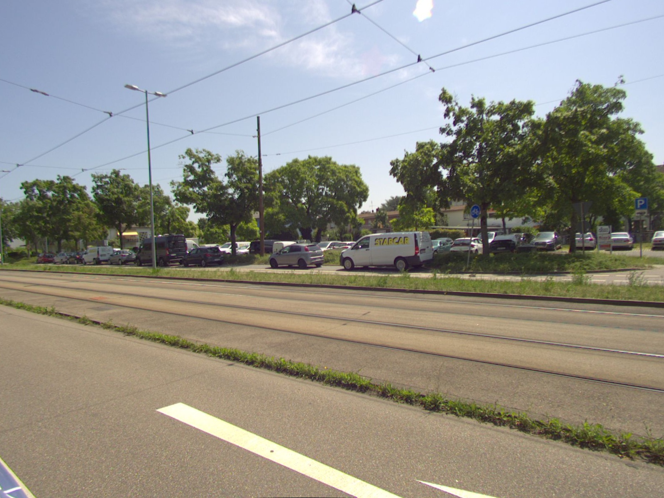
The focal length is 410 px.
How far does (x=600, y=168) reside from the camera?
24.0 meters

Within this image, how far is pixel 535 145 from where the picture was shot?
19634 millimetres

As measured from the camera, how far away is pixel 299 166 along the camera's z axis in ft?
187

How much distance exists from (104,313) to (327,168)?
160 feet

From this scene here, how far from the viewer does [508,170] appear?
69.3ft

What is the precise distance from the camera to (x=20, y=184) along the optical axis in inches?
2143

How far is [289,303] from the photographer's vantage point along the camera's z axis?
386 inches

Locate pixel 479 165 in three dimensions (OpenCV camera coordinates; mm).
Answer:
(7179, -3964, 20706)

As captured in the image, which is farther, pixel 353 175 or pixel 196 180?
pixel 353 175

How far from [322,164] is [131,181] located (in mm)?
24522

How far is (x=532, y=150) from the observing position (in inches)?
784

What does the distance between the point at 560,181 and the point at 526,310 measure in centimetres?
2034

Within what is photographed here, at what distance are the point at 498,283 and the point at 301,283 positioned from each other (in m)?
6.21

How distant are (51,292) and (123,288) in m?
2.63

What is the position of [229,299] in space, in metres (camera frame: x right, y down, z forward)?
(-2.70, 1.30, 10.74)

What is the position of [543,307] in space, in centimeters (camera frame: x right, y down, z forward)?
(410, 111, 834)

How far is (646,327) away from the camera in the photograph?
20.9ft

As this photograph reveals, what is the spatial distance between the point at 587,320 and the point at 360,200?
52.7 m

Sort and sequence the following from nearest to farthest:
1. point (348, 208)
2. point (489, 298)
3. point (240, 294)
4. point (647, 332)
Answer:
point (647, 332), point (489, 298), point (240, 294), point (348, 208)

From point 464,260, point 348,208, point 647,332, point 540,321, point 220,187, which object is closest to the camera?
point 647,332

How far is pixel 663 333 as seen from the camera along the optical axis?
589 centimetres

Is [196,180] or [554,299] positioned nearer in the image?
[554,299]

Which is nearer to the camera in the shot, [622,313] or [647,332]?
[647,332]
